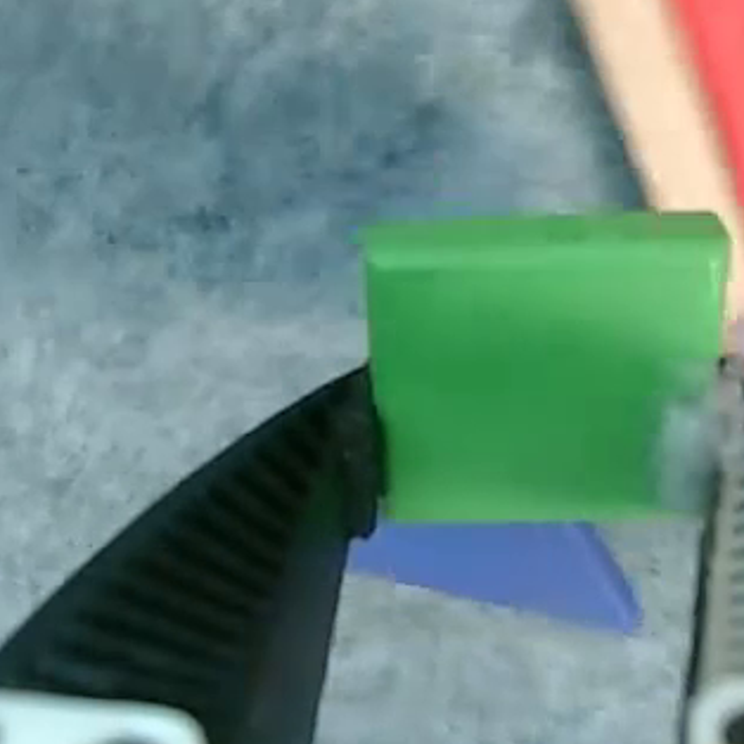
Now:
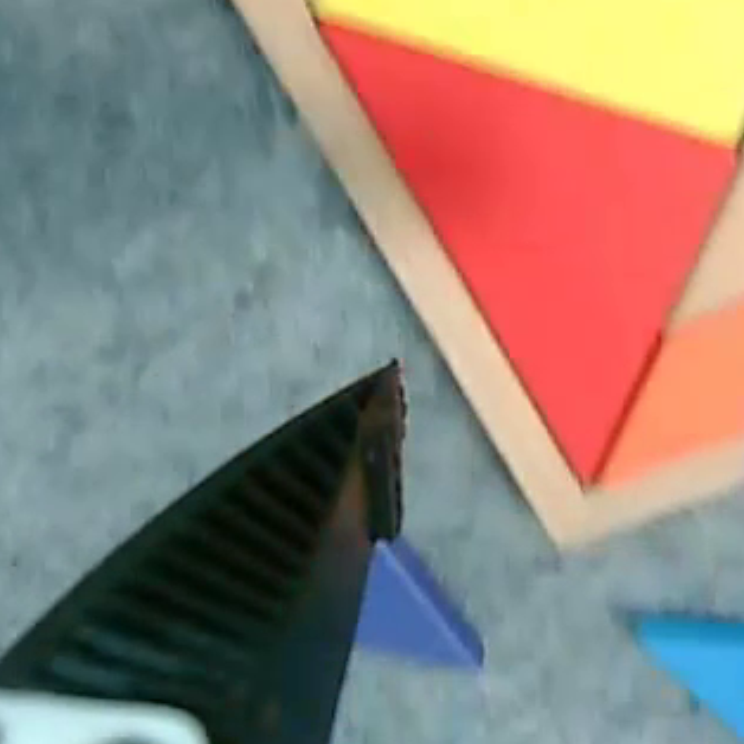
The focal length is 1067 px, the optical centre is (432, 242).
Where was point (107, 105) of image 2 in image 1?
out of view
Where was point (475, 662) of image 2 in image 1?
[630, 622]
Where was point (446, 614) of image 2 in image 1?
[610, 567]
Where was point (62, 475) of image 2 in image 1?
[127, 375]
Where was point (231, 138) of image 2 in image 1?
out of view
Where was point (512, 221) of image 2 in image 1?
out of view
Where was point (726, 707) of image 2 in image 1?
out of view
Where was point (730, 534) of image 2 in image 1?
out of view
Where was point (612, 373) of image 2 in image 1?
out of view
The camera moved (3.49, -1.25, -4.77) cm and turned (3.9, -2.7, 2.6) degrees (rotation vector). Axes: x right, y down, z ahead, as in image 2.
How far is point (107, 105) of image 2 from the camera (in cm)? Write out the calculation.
Same point in image 1: out of view, so can't triangulate
Estimated depth ≈ 17.7 cm
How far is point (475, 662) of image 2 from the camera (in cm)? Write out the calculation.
Same point in image 1: (630, 622)
Lens distortion: small
Corrected for the turn = (630, 622) rotated by (-3.9, 2.7, -2.6) degrees = (708, 699)
Shift in x = 708 − 475 = 233 px
Pixels from centre = 708 − 432 = 276 px
Depth = (focal length × move right − pixels from centre × move ahead) / shift = (1067 × 3.49 − 276 × (-4.77)) / 233 = (3723.83 − (-1316.52)) / 233 = 5040.35 / 233 = 21.6 cm
